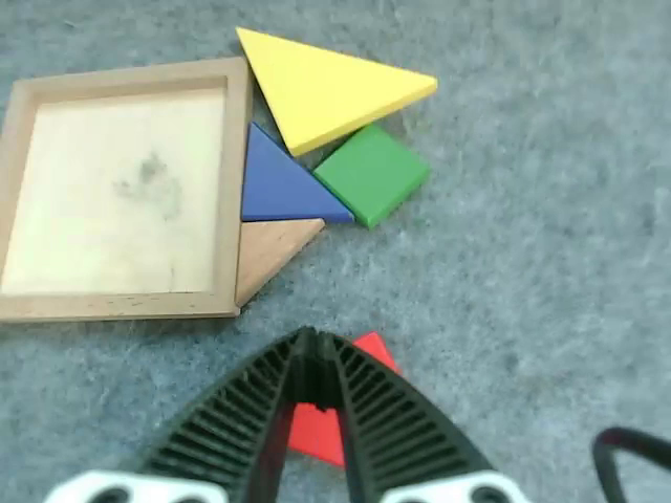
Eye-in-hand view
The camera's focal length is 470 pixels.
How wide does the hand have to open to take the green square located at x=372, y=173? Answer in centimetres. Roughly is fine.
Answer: I'd put it at 3 cm.
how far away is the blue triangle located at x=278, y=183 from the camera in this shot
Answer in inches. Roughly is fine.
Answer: That's 8 in.
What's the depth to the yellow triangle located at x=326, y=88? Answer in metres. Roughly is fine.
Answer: 0.20 m, roughly.
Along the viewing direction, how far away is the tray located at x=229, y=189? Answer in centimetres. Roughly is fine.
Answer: Somewhere near 20 cm.
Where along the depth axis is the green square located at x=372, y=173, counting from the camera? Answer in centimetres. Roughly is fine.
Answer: It's 19 cm away.
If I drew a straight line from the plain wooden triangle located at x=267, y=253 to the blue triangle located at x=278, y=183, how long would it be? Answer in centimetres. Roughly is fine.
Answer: Roughly 3 cm.
